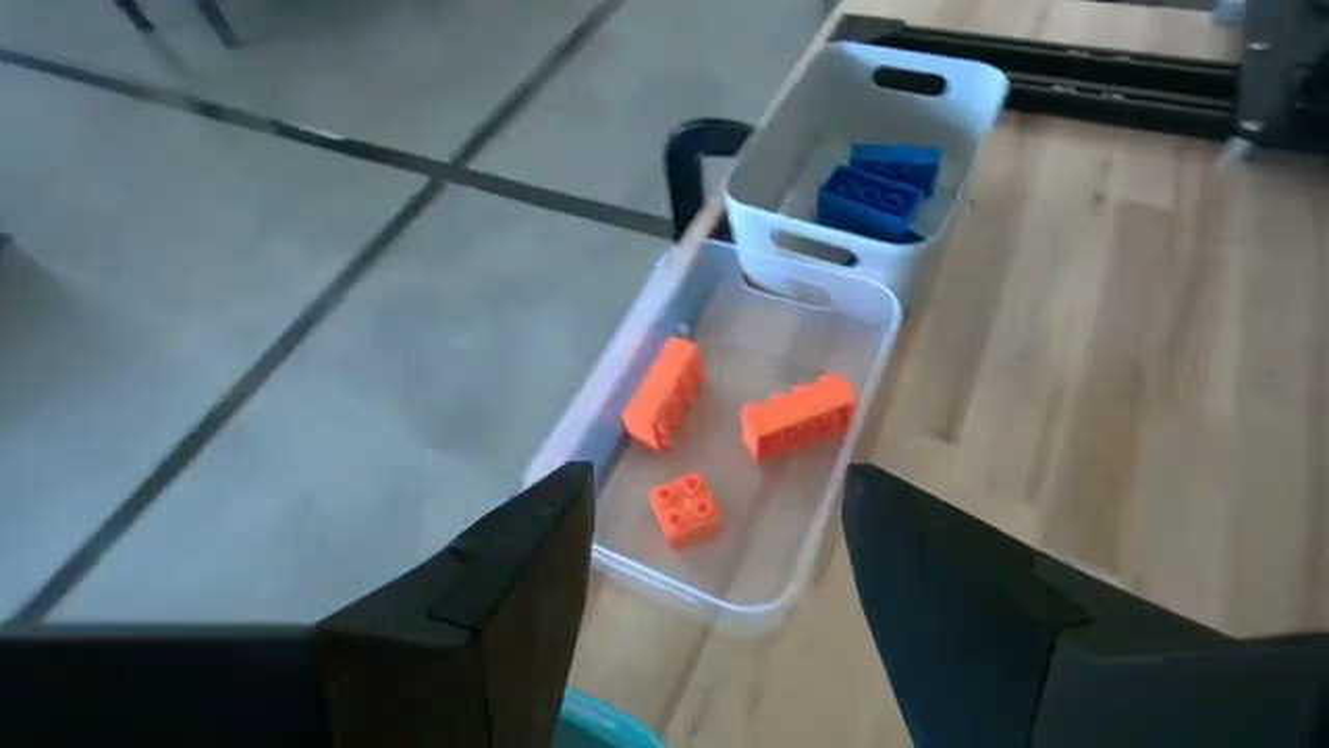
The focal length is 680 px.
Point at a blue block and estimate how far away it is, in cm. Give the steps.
Location: (906, 165)
Edges: (851, 151), (938, 172)
Span in pixels = √((938 − 851)² + (172 − 151)²) = 89 px
Real span ≈ 6.4 cm
Distance = focal length × real span ÷ span in pixels = 680 × 6.4 ÷ 89 = 48.9 cm
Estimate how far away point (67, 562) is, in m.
1.447
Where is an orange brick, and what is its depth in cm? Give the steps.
Location: (686, 508)
Edges: (672, 480), (700, 540)
Span in pixels = √((700 − 672)² + (540 − 480)²) = 66 px
Real span ≈ 3.6 cm
Distance = focal length × real span ÷ span in pixels = 680 × 3.6 ÷ 66 = 37.1 cm
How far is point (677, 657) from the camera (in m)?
0.346
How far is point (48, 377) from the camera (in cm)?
178.7
